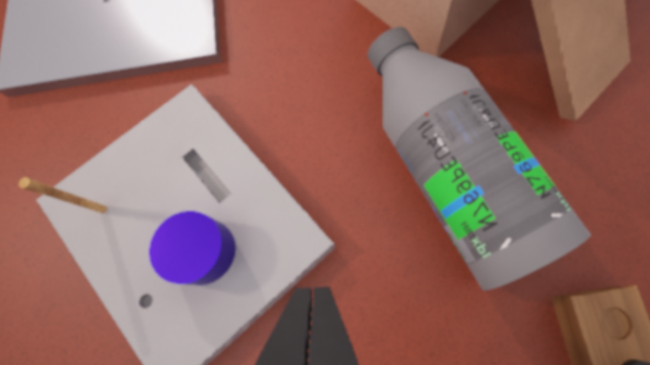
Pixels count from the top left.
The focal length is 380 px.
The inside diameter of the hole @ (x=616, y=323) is 0.016 m.
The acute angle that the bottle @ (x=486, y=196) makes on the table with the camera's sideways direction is 63°.
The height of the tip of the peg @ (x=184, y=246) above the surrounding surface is 0.024 m.
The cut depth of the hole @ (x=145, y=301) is 0.005 m.
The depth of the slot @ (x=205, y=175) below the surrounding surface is 0.009 m.
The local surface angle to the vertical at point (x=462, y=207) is 40°.
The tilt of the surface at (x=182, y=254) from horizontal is 0°.
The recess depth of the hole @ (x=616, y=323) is 0.003 m.
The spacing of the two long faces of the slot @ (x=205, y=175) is 0.009 m.
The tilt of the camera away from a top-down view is 18°.
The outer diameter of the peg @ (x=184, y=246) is 0.038 m.
